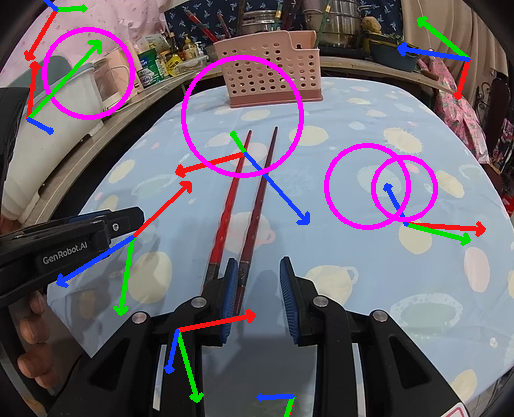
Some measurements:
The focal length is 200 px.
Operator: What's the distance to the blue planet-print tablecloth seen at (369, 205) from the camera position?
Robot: About 6.2 inches.
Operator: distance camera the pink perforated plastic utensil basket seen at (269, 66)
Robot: About 11.1 inches.
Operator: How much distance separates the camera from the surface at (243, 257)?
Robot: About 5.8 inches.
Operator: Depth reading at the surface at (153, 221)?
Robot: About 7.6 inches.
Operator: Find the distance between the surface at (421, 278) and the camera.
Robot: About 4.2 inches.
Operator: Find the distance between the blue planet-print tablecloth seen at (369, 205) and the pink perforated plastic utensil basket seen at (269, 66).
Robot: About 11.6 inches.
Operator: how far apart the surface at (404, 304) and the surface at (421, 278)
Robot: About 1.0 inches.
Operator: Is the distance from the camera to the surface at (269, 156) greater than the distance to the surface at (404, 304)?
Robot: Yes.
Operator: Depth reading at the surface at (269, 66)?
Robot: About 11.1 inches.
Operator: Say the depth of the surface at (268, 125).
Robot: About 10.7 inches.
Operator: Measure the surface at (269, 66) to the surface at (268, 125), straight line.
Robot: About 5.2 inches.
